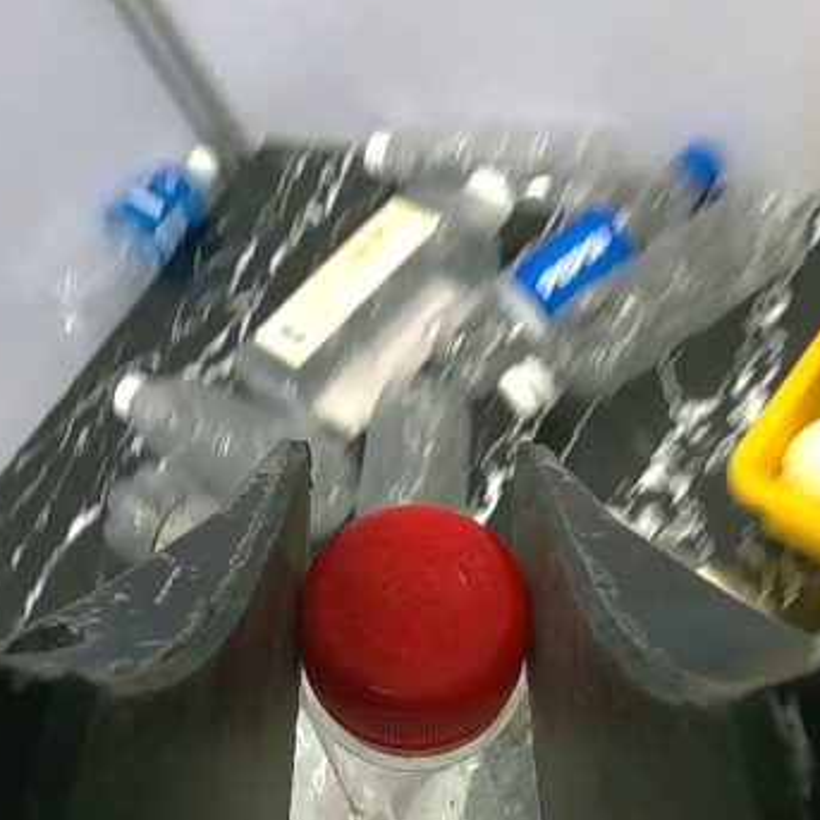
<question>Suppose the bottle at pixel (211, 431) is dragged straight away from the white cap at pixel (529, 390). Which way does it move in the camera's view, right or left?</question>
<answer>left</answer>
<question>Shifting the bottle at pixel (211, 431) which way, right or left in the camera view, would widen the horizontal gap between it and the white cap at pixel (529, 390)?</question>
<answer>left</answer>
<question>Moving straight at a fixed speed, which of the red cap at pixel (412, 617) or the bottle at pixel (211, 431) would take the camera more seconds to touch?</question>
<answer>the bottle</answer>
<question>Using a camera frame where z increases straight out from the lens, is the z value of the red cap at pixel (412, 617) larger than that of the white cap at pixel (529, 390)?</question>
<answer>no</answer>
